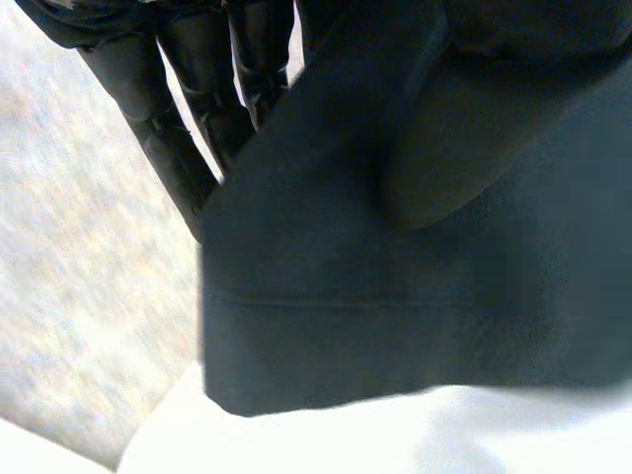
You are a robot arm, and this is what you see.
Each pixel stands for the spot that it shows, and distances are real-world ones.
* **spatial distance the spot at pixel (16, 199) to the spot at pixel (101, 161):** 111 millimetres.
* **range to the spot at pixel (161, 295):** 576 millimetres.
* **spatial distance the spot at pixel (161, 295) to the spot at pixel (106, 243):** 107 millimetres.
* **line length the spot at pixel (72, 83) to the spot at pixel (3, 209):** 185 millimetres.
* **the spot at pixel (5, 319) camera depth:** 497 millimetres.
